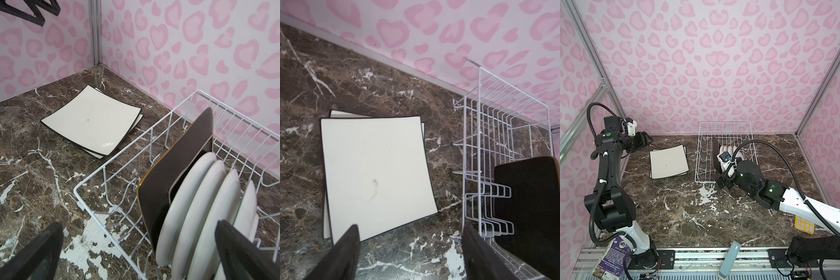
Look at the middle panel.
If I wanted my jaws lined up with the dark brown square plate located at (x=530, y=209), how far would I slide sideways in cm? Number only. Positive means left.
-25.6
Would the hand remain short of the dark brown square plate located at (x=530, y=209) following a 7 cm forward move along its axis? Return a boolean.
True
